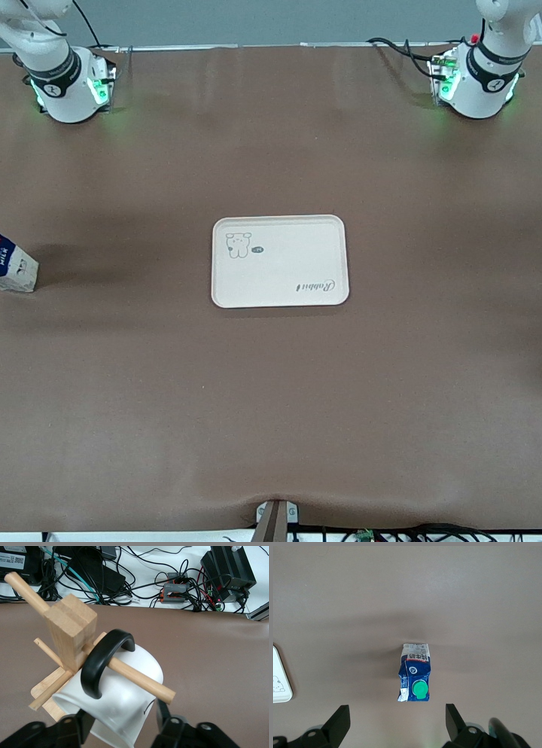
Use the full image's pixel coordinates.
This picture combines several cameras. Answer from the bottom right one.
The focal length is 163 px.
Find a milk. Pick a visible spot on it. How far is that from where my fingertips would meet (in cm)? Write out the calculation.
Where the fingertips would meet: at (397, 707), depth ≈ 16.4 cm
Milk: at (414, 678), depth ≈ 33.0 cm
Ahead = object depth − fingertip depth = 33.0 − 16.4 = 16.6 cm
Right of the fingertips ≈ 2.4 cm
Down from the fingertips ≈ 0.2 cm
Distance = √(ahead² + right² + down²) = √(16.6² + 2.4² + 0.2²) = 16.8 cm
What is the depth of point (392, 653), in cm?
51.9
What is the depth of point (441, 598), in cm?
46.3
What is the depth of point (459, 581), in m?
0.448
